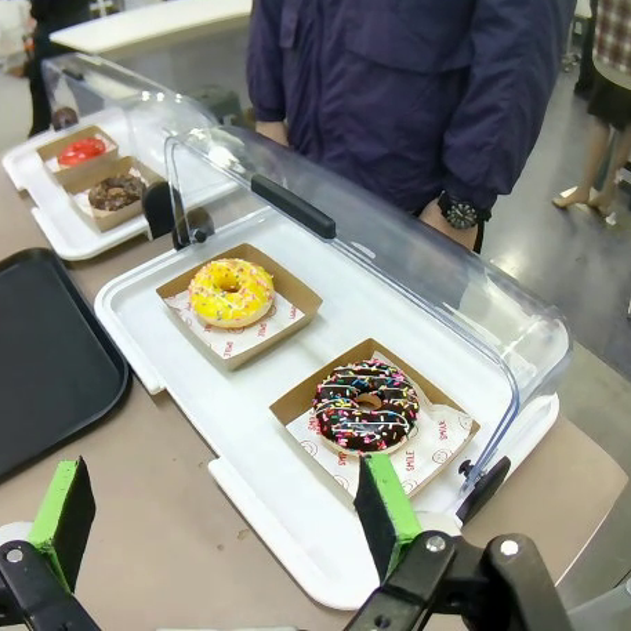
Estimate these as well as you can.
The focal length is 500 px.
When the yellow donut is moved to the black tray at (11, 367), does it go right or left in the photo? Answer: Left
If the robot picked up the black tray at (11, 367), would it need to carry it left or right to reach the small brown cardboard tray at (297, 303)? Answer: Right
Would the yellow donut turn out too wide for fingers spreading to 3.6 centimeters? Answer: Yep
